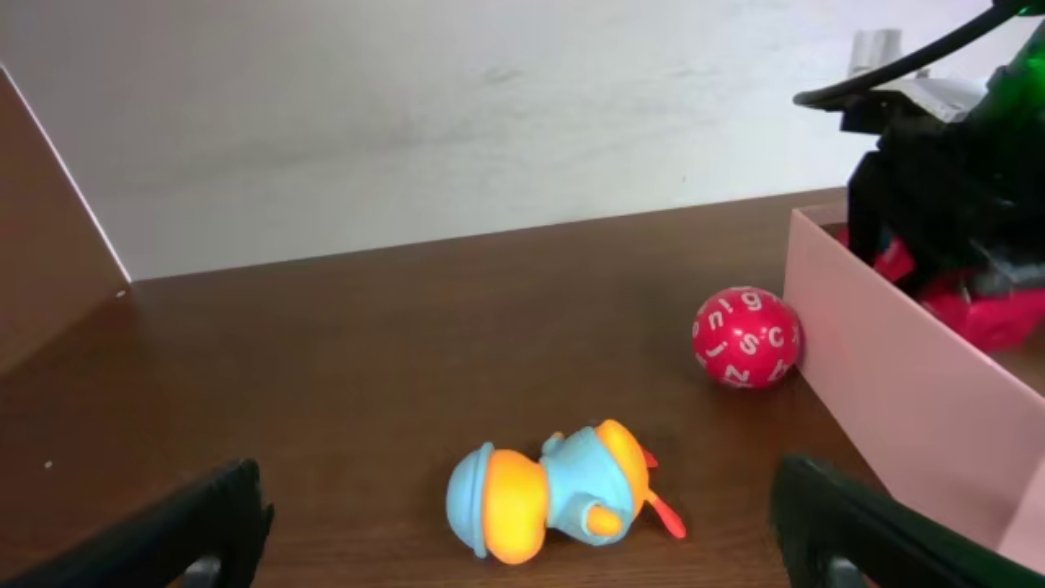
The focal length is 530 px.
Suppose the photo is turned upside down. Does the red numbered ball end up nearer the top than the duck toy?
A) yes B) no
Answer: B)
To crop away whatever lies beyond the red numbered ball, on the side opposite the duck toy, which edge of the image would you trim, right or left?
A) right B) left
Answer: A)
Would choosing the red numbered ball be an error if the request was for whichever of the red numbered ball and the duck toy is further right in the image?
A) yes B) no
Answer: B)
